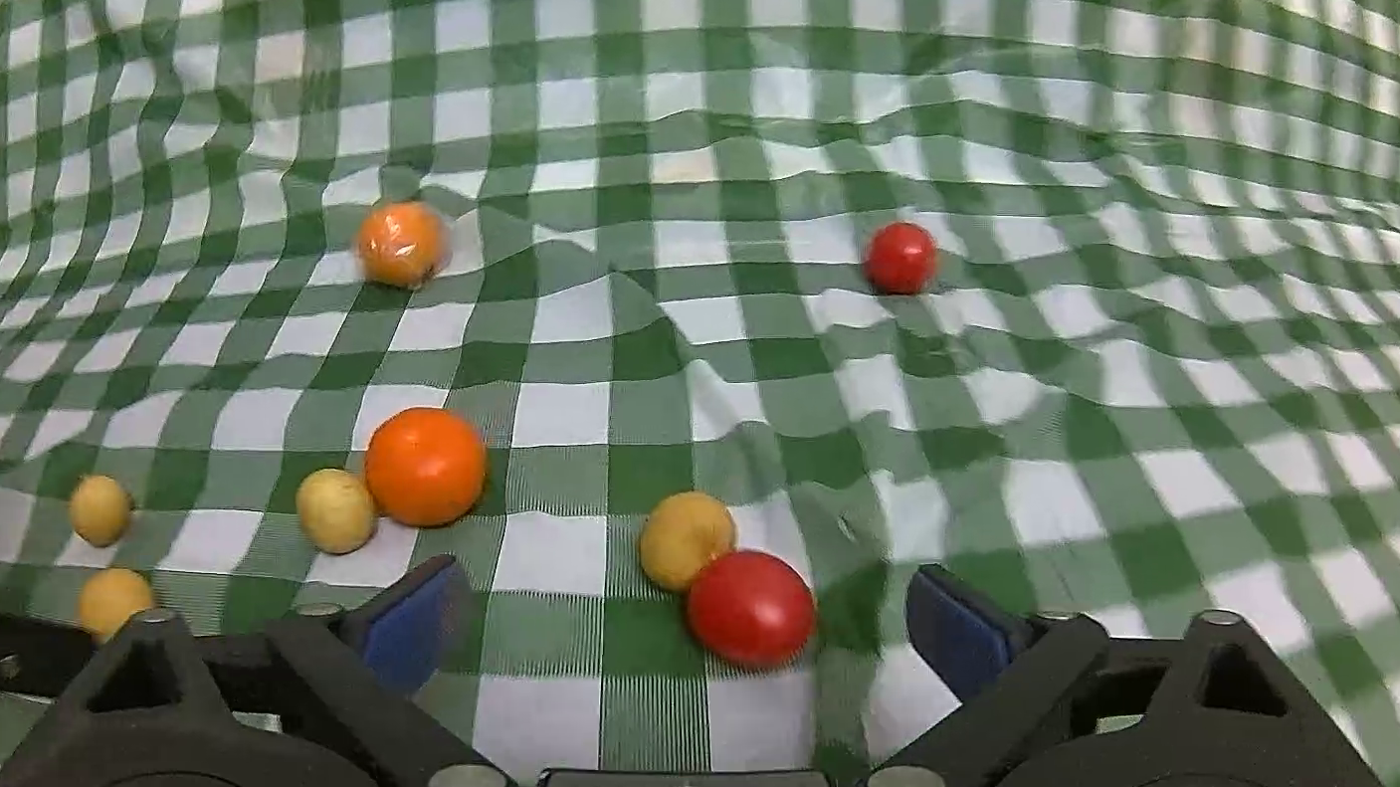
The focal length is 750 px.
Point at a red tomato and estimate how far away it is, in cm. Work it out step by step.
Location: (752, 609)
Opposite edges: (696, 578), (806, 639)
Size in the image = sqrt((806 - 696)**2 + (639 - 578)**2) = 126 px
Physical size ~ 3.2 cm
Depth = focal length * physical size / size in the image = 750 * 3.2 / 126 = 19.0 cm
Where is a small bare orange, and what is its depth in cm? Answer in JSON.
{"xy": [398, 241], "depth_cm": 30.5}
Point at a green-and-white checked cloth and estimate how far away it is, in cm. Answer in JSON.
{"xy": [1117, 8], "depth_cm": 36.8}
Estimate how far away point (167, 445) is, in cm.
23.5
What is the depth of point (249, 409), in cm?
25.2
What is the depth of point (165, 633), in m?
0.074
